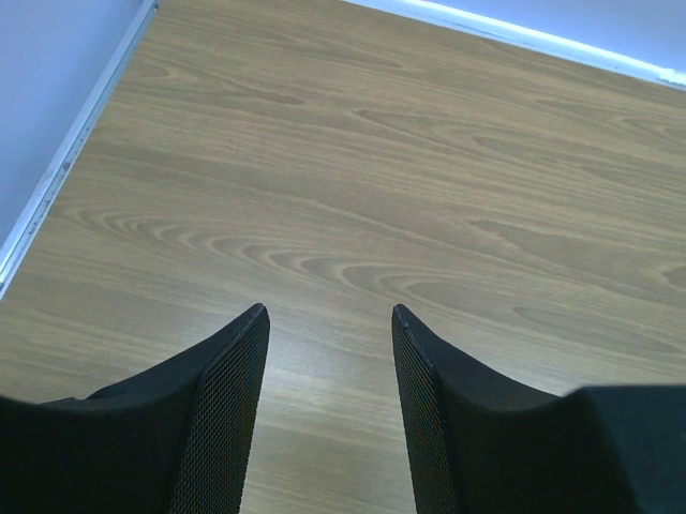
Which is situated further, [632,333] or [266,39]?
[266,39]

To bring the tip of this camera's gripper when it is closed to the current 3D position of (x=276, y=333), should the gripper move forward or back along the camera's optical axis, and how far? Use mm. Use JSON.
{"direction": "forward", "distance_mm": 188}

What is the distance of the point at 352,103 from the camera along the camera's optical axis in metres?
0.42

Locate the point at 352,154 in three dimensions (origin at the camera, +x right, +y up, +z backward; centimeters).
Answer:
(0.6, 10.2, -40.0)

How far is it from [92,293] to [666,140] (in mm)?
579

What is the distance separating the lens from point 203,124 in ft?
1.30

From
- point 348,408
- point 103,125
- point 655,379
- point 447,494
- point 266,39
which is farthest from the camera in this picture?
point 266,39

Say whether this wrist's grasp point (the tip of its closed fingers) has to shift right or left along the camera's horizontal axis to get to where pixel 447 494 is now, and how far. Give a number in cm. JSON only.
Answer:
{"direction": "right", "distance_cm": 2.3}

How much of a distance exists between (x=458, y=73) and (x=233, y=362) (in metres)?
0.44

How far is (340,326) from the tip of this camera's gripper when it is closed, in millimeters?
198

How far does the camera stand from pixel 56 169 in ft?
1.23

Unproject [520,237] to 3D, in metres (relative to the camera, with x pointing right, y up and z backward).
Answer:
(0.162, 0.023, -0.388)

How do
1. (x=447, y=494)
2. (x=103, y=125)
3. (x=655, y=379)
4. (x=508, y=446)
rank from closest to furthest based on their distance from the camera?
1. (x=508, y=446)
2. (x=447, y=494)
3. (x=655, y=379)
4. (x=103, y=125)

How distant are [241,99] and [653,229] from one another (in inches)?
16.61

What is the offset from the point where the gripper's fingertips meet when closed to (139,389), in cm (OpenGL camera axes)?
(-3.1, -0.4, 7.3)

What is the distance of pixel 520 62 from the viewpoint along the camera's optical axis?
1.515ft

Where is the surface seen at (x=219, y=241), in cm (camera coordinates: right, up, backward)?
(-10.8, 1.8, -35.9)

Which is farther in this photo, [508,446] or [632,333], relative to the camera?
[632,333]

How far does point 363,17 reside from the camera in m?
0.46

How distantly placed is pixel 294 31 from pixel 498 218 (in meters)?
0.29

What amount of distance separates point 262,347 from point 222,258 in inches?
9.29

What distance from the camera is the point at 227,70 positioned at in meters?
0.42

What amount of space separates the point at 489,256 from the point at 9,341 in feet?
1.30

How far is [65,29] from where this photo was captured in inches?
15.33

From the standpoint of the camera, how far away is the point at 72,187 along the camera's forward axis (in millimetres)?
363

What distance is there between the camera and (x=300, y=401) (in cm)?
32.2

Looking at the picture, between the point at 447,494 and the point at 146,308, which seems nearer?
the point at 447,494
